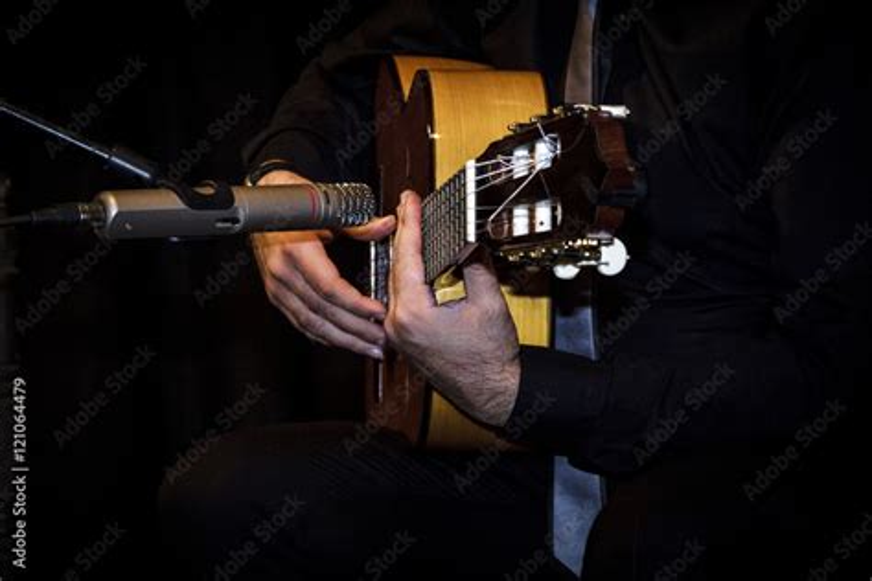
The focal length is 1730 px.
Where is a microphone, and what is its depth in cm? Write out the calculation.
Location: (219, 221)
Endpoints: (28, 221), (374, 206)
Span in pixels = sqrt((374 - 28)**2 + (221 - 206)**2) = 346 px
Physical span ~ 25.8 cm
Distance from the camera = focal length * physical span / span in pixels = 1730 * 25.8 / 346 = 129.0 cm
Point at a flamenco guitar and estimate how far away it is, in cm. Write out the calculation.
Location: (492, 208)
Endpoints: (436, 447), (521, 72)
Span in pixels = sqrt((521 - 436)**2 + (447 - 72)**2) = 385 px
Physical span ~ 32.3 cm
Distance from the camera = focal length * physical span / span in pixels = 1730 * 32.3 / 385 = 145.1 cm
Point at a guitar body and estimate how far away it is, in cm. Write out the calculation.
Location: (425, 160)
Endpoints: (436, 447), (451, 61)
Span in pixels = sqrt((451 - 436)**2 + (447 - 61)**2) = 386 px
Physical span ~ 36.2 cm
Distance from the camera = focal length * physical span / span in pixels = 1730 * 36.2 / 386 = 162.2 cm
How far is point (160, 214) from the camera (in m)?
1.27
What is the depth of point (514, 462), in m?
1.67
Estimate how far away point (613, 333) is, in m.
1.60
